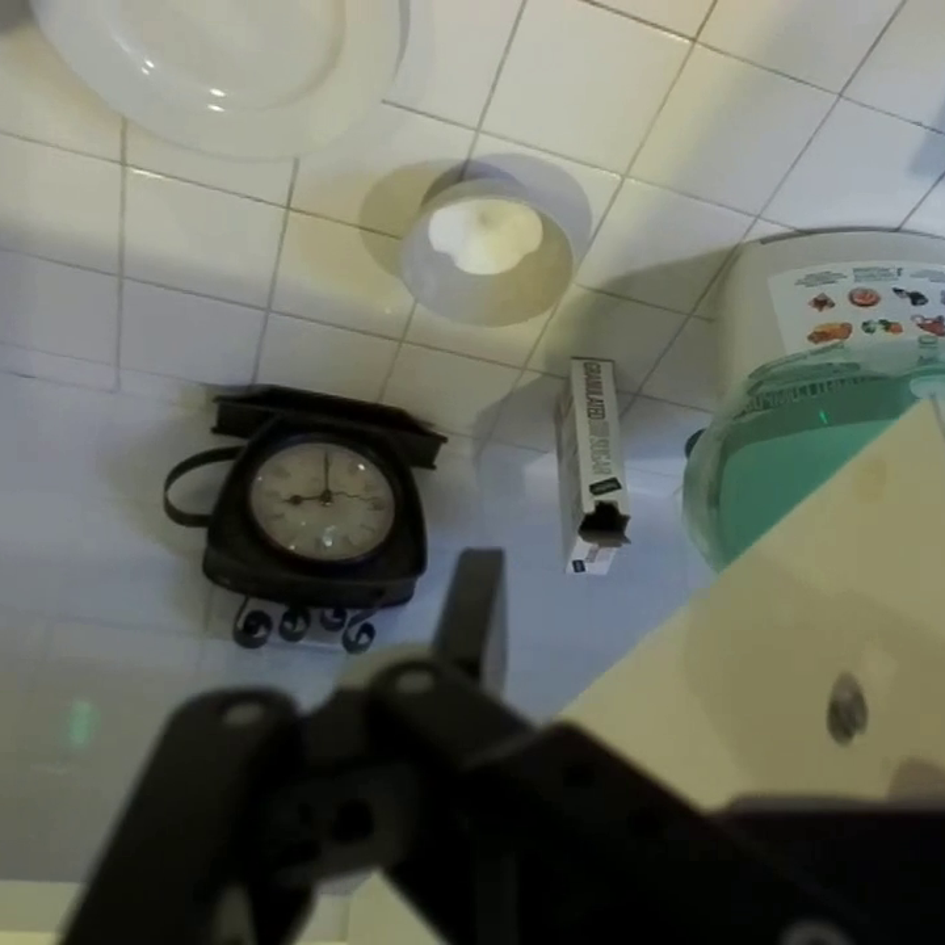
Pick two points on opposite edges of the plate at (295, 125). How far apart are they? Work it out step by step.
Physical size ≈ 19.0 cm
Edges: (82, 79), (393, 79)
Size in pixels = 393 - 82 = 311 px
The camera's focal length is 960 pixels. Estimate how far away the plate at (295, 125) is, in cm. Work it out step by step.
Distance from the camera = focal length * physical size / size in pixels = 960 * 19.0 / 311 = 58.6 cm
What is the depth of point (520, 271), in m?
0.737
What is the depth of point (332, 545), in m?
0.823
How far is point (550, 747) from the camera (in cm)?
9.5
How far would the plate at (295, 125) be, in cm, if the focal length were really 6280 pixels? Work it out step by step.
Distance from the camera = focal length * physical size / size in pixels = 6280 * 19.0 / 311 = 383.7 cm
